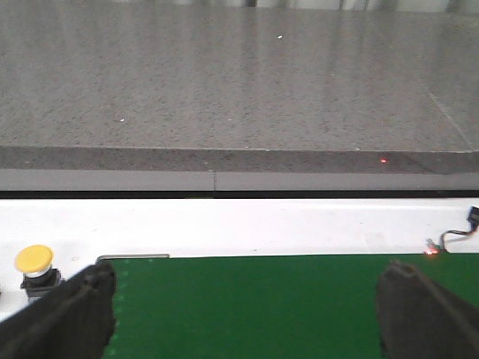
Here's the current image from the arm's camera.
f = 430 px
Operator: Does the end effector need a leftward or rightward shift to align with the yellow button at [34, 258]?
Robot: left
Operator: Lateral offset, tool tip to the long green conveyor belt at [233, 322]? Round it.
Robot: 1 cm to the left
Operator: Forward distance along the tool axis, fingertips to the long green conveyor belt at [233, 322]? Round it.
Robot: 26 cm
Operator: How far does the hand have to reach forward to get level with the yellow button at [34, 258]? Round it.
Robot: 32 cm
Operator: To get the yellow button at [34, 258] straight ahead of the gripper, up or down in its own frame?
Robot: down
